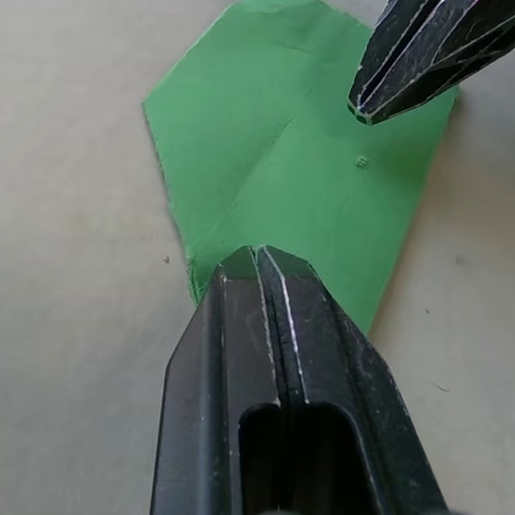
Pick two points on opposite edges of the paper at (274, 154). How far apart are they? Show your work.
True size ≈ 7.1 cm
Edge pixels: (145, 109), (416, 205)
Apparent size = √((416 − 145)² + (205 − 109)²) = 288 px
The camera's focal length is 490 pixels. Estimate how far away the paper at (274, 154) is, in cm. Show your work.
Depth = focal length × true size ÷ apparent size = 490 × 7.1 ÷ 288 = 12.1 cm
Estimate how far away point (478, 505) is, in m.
0.087
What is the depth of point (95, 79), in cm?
12.3
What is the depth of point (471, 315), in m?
0.106
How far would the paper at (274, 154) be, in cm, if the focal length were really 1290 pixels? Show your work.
Depth = focal length × true size ÷ apparent size = 1290 × 7.1 ÷ 288 = 31.8 cm
